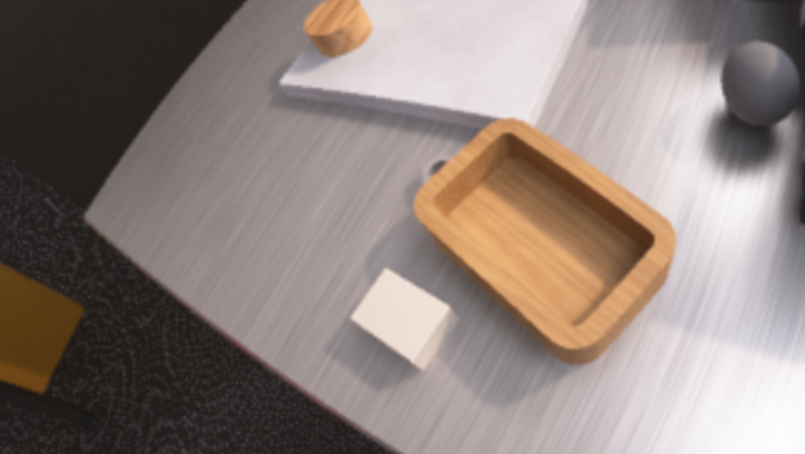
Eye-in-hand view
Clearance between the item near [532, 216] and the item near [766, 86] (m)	0.064
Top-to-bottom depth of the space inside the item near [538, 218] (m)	0.016
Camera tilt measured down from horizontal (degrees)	55
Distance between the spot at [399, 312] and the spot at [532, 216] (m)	0.060
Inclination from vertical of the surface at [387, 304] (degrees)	90
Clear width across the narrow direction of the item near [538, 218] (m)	0.041
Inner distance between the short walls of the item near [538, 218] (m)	0.071
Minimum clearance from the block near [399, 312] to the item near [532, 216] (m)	0.014
